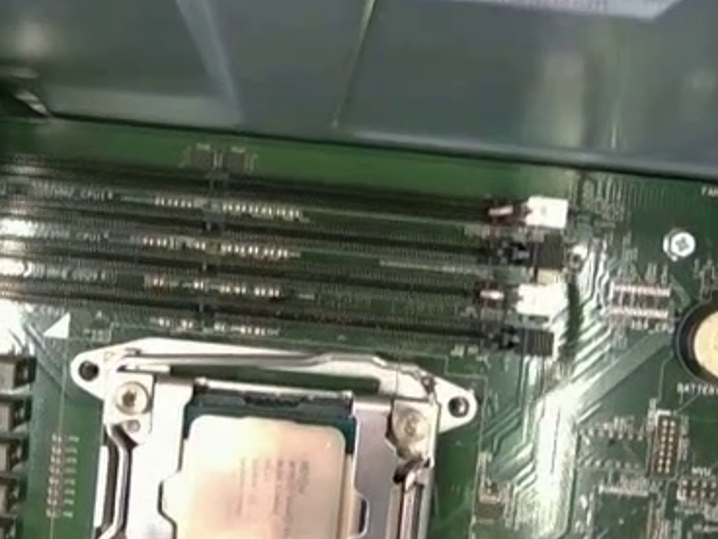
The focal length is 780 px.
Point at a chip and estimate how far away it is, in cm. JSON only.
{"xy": [252, 502], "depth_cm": 19.0}
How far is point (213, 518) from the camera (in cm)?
19.1
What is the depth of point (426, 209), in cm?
19.4
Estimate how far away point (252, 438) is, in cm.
18.9
